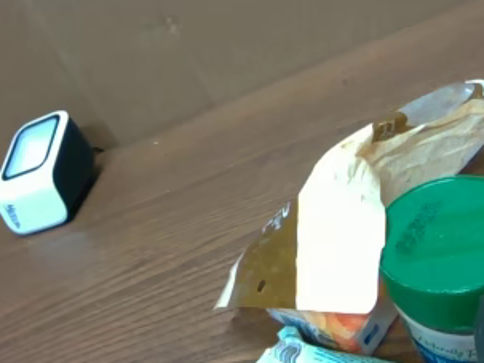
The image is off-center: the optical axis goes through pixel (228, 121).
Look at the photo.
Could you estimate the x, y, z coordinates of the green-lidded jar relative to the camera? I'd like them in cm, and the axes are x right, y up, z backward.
(9.2, -5.0, -20.0)
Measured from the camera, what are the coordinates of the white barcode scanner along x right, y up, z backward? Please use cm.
(-20.2, -6.4, -56.4)
